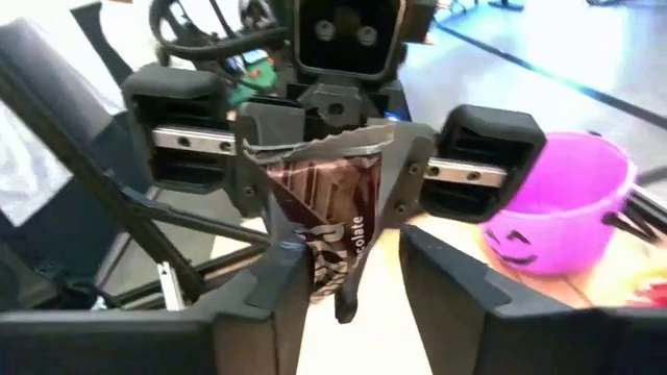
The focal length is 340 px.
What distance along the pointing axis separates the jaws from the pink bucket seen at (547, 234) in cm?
24.0 centimeters from the fingertips.
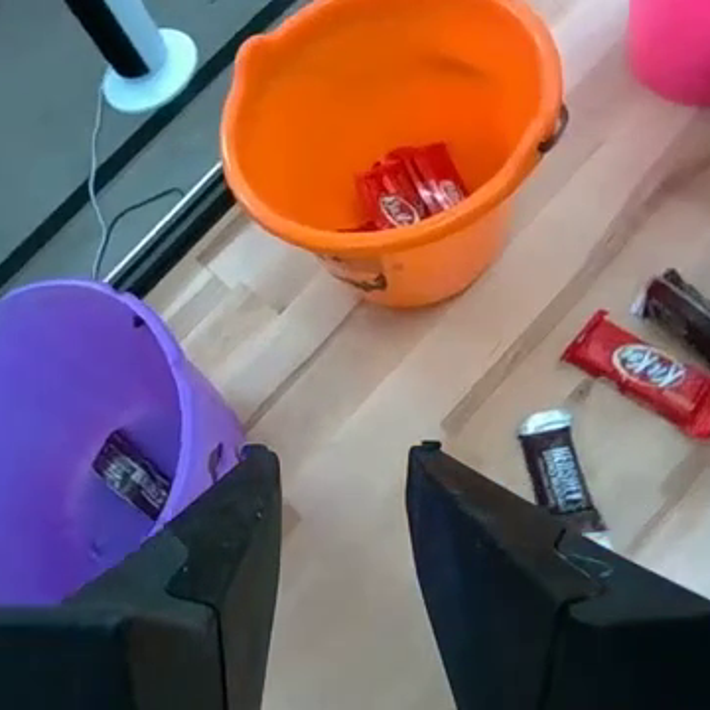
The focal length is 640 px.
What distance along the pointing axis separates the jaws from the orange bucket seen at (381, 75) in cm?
32.0 centimeters from the fingertips.
